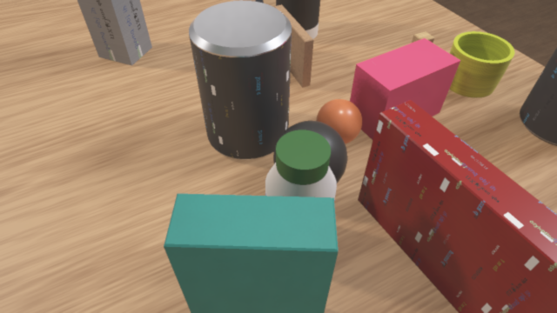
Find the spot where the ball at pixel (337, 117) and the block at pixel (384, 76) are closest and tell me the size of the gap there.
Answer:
0.7 centimetres
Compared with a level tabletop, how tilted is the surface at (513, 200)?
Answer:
0°
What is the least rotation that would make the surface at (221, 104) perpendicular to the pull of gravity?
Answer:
90°
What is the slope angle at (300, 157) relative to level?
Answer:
0°
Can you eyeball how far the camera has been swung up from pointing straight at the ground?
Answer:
43°
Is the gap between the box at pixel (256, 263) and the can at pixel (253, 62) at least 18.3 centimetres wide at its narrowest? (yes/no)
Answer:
no
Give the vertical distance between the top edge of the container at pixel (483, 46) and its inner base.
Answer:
4.1 centimetres
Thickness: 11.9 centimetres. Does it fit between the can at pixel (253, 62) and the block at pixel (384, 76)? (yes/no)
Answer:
no
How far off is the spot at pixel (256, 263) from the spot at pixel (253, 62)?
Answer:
14.9 centimetres
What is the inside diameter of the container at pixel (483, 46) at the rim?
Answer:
4.8 centimetres
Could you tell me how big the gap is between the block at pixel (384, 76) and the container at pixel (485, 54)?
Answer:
3.5 centimetres
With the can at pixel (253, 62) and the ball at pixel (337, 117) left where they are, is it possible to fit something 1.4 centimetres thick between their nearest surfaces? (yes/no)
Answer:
yes
